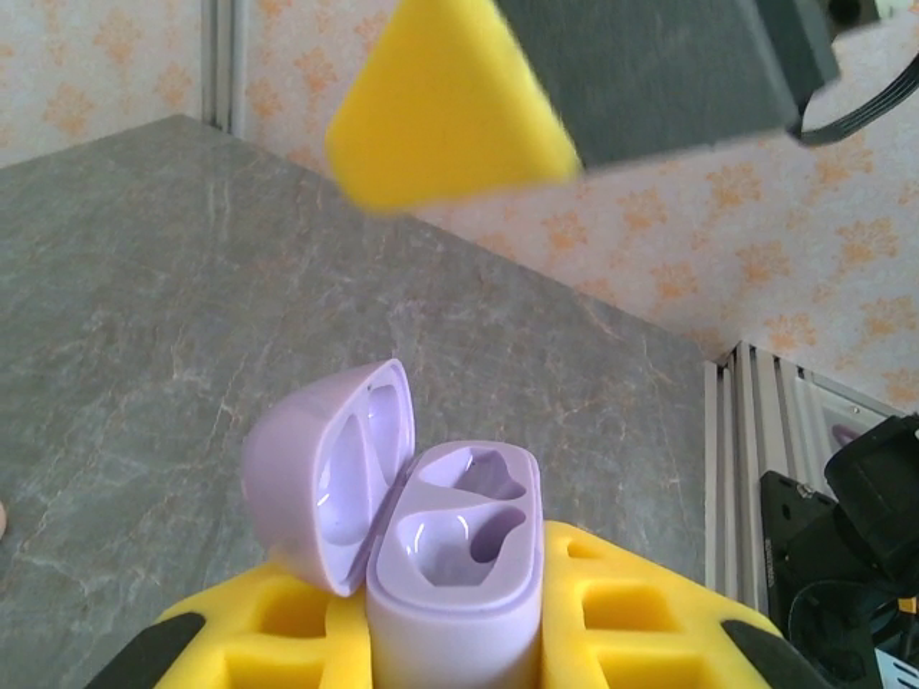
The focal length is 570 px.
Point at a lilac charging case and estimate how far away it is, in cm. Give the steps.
Location: (457, 551)
Edges: (255, 526), (542, 522)
Apparent size = √((542 − 255)² + (526 − 522)²) = 287 px
Actual size ≈ 3.6 cm
Distance = focal length × actual size ÷ apparent size = 570 × 3.6 ÷ 287 = 7.1 cm
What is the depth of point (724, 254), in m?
0.627
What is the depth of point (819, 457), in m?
0.545
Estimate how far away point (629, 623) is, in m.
0.069
